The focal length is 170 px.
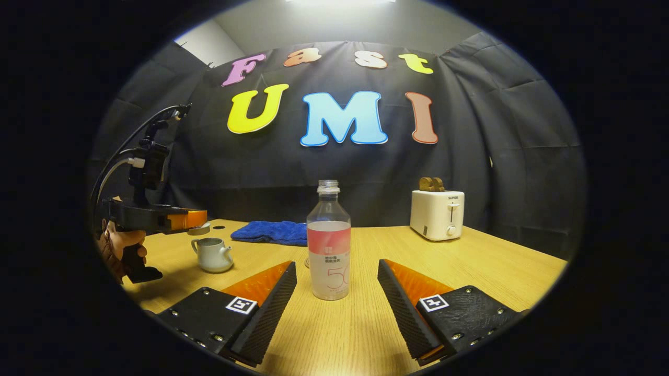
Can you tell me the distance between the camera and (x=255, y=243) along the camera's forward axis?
442 mm

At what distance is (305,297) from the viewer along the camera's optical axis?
209 mm

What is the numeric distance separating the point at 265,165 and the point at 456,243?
769 mm

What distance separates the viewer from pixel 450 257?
298 millimetres

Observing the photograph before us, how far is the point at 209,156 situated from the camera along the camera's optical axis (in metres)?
0.654

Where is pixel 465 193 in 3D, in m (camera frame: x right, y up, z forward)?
(0.618, -0.008, 0.627)

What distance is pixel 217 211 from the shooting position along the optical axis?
67.9cm

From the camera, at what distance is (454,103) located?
1.975 ft

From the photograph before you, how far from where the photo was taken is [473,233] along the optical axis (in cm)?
41.8

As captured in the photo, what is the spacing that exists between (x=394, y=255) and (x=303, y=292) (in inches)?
9.47

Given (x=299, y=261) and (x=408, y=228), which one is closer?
(x=299, y=261)

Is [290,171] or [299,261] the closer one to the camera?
[299,261]

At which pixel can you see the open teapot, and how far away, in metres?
(212, 254), 0.236 metres

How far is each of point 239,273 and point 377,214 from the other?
0.544 meters

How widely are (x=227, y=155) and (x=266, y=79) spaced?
515mm

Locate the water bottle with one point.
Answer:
[328, 241]

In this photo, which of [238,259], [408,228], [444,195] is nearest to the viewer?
[238,259]

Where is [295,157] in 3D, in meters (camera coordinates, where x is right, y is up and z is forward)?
(-0.162, 0.159, 0.652)

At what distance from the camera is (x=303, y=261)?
1.138 ft
